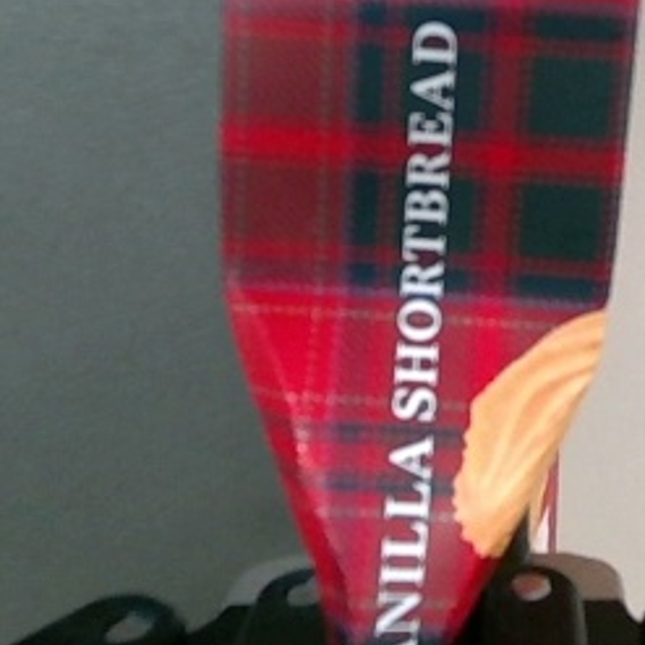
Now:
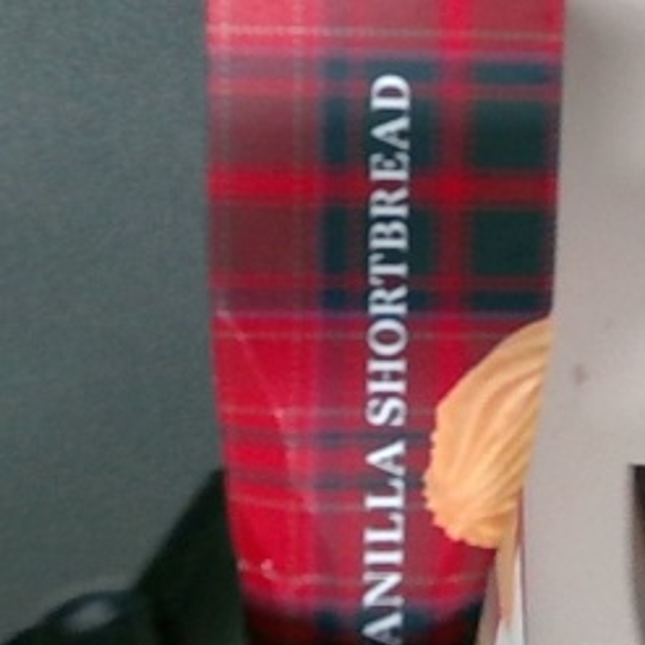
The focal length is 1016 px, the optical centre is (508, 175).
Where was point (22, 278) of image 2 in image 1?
[106, 140]
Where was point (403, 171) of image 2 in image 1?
moved
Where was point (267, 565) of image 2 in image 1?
moved
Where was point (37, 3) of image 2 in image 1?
out of view
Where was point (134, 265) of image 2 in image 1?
[203, 125]
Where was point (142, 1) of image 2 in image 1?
out of view
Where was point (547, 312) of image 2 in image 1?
moved
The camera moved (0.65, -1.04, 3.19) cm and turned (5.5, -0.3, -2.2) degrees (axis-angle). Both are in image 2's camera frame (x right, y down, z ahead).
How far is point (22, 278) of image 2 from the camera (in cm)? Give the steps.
Match in image 1: (106, 140)
Lens distortion: small
Corrected for the turn = (106, 140) rotated by (-5.5, 0.3, 2.2) degrees = (112, 222)
Parallax in x = 112 - 22 = 90 px
Pixels from centre = 112 - 508 = -396 px
Depth = (focal length * move right - pixels from centre * move ahead) / parallax = (1016 * 0.65 - (-396) * 3.19) / 90 = (660.4 - (-1263.24)) / 90 = 1923.64 / 90 = 21.4 cm
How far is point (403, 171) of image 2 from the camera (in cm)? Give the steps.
Match in image 1: it moved, so can't triangulate
Depth by eye ≈ 11.0 cm
